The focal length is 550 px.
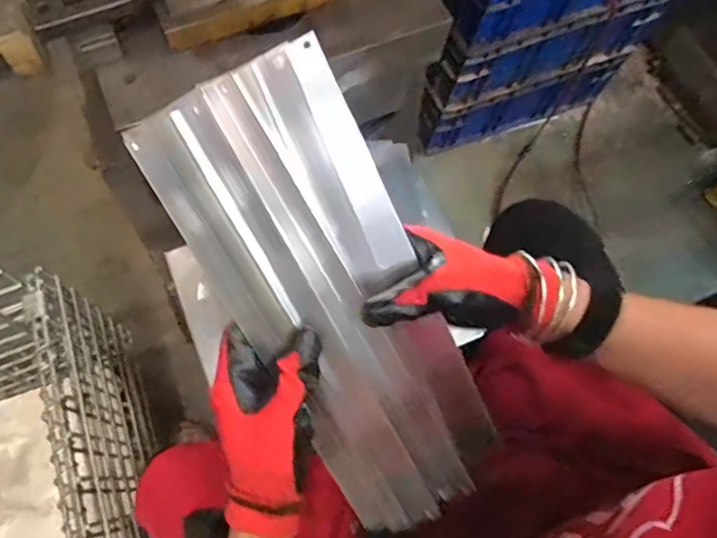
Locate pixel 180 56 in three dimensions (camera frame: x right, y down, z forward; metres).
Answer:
(-0.174, -0.207, 0.519)

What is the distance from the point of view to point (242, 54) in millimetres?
530

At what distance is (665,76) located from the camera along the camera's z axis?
4.784ft

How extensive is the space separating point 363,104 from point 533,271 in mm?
343

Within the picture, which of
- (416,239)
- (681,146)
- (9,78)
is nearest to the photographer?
(416,239)

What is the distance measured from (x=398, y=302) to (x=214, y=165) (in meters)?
0.141

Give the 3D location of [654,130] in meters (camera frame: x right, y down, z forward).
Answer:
(0.735, -0.347, 1.465)

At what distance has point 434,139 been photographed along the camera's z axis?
125.1cm

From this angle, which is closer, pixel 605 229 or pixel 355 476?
pixel 355 476

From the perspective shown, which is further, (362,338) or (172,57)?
(172,57)

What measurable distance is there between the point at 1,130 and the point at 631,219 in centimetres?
148.1

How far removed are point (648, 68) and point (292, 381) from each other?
148.2 cm

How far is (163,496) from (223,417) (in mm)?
278

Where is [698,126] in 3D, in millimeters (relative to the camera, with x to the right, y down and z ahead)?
(834, -353, 1456)

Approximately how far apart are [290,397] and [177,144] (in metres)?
0.165

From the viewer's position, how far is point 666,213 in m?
1.283

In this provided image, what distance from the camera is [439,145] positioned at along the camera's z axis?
126.2 centimetres

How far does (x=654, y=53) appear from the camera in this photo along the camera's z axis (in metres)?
1.449

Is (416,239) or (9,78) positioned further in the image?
(9,78)

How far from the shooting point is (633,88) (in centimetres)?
146.8

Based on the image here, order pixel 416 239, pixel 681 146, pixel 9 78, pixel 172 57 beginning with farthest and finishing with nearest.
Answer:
pixel 681 146 > pixel 9 78 > pixel 172 57 > pixel 416 239

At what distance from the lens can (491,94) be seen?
48.26 inches

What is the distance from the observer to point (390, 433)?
384mm
